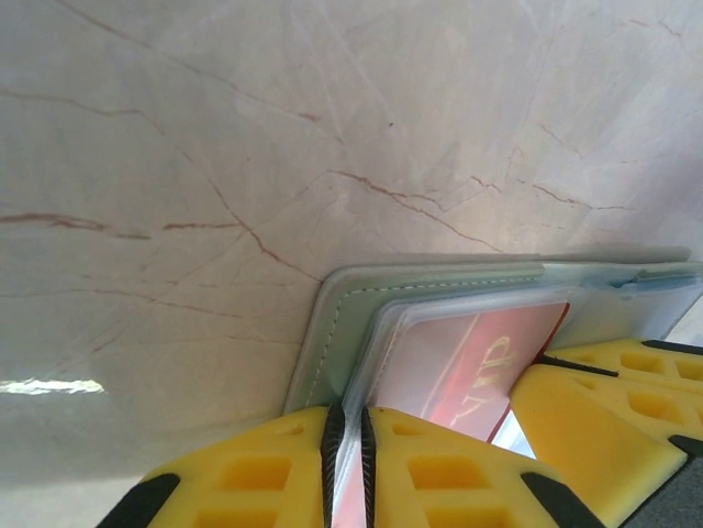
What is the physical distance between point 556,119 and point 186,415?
0.086 metres

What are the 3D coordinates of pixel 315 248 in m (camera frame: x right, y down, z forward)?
(-0.005, -0.003, 0.069)

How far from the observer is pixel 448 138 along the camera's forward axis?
0.069 meters

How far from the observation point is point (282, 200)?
6.1cm

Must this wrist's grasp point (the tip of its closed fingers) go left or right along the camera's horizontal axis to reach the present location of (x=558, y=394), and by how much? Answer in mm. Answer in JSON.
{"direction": "right", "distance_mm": 53}

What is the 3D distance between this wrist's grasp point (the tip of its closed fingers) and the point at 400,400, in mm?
13

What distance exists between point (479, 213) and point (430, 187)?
1.6 centimetres

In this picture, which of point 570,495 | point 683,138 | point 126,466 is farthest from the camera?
point 683,138

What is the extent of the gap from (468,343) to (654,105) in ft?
0.208

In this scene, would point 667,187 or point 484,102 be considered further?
point 667,187

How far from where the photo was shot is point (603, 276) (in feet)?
0.381

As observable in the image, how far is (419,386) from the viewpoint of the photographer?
98 millimetres

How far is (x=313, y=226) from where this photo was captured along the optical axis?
0.067 metres

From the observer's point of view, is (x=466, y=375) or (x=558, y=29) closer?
(x=558, y=29)

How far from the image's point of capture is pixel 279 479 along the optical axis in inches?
2.75

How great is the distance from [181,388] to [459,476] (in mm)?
48

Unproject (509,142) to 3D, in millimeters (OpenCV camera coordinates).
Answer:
(29, -22, 76)

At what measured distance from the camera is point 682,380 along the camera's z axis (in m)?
0.109

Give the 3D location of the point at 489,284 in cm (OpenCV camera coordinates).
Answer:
(3.2, 0.4, 9.4)

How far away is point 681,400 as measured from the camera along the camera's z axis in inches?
3.91

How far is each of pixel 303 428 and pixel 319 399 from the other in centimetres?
1.2

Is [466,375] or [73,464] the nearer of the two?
[73,464]

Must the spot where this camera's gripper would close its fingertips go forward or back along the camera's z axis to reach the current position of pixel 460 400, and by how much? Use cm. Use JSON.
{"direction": "forward", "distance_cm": 1.8}

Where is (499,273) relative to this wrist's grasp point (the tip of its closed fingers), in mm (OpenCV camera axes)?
(33, -33, 2)

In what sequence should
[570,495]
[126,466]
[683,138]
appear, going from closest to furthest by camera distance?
[570,495] → [126,466] → [683,138]

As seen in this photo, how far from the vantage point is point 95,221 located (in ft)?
0.168

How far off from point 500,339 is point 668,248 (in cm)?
7.7
